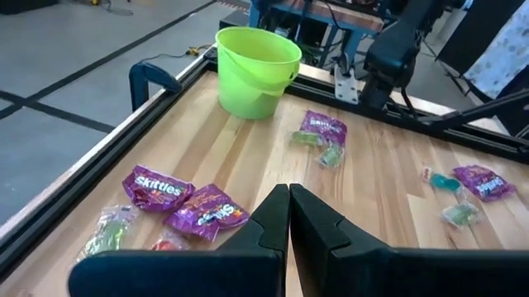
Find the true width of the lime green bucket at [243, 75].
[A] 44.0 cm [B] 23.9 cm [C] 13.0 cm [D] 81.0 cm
[C]
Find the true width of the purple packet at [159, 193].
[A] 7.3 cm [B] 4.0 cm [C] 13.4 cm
[A]
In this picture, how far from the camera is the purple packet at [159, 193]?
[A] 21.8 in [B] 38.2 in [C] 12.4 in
[C]
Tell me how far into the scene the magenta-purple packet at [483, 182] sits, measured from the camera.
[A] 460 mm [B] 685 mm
[A]
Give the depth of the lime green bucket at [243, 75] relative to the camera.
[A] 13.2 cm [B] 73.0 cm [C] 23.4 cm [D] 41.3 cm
[D]
